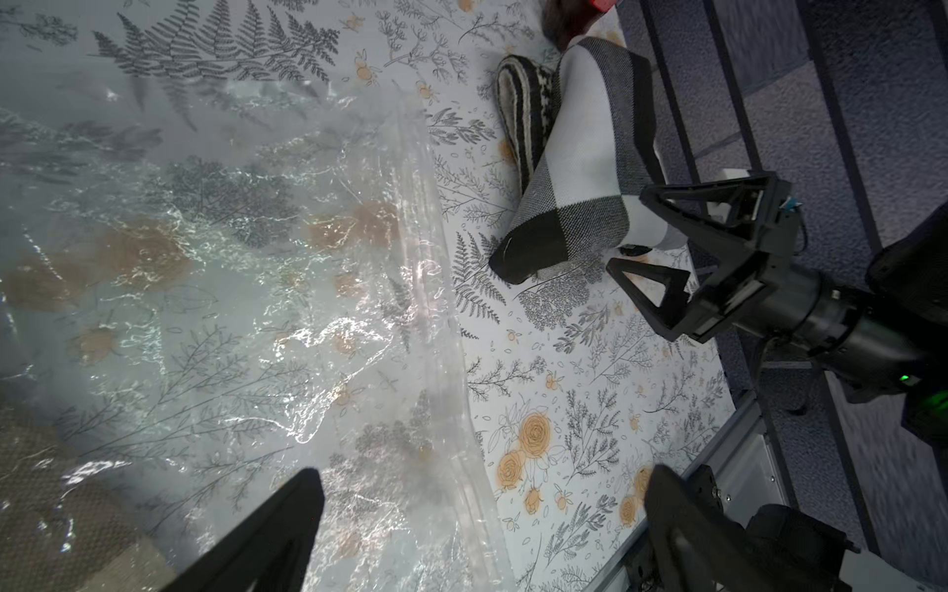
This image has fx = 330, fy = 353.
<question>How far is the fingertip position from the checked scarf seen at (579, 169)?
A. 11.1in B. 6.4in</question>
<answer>A.</answer>
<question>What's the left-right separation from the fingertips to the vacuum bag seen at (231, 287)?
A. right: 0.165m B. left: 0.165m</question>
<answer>B.</answer>
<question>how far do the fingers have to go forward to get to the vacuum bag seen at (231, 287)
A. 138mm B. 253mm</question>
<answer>A.</answer>
